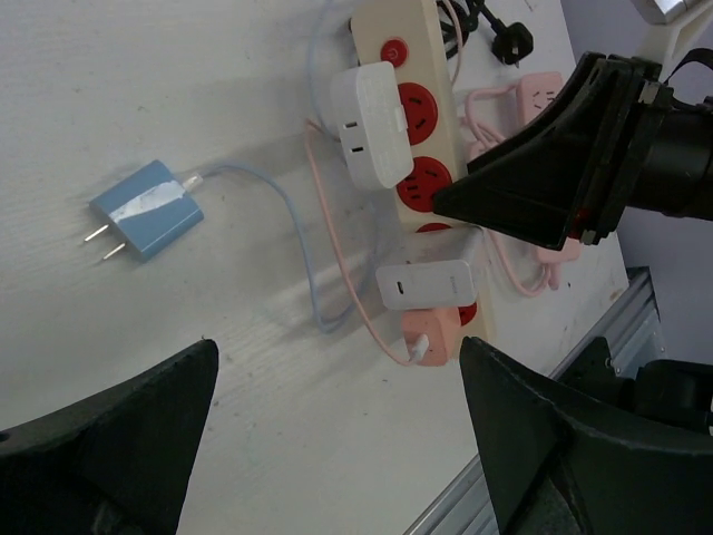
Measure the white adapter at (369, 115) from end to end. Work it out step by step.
Real size: about 6.2 cm
Edges: (360, 67), (385, 189)
Apparent size = sqrt((385 - 360)^2 + (189 - 67)^2) = 125 px
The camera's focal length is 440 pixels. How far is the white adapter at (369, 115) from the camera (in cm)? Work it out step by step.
Distance = focal length * real size / apparent size = 440 * 6.2 / 125 = 21.8 cm
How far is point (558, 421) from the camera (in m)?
0.078
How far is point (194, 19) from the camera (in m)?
0.283
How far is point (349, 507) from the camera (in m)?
0.335
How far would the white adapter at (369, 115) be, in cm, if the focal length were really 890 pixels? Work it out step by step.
Distance = focal length * real size / apparent size = 890 * 6.2 / 125 = 44.1 cm
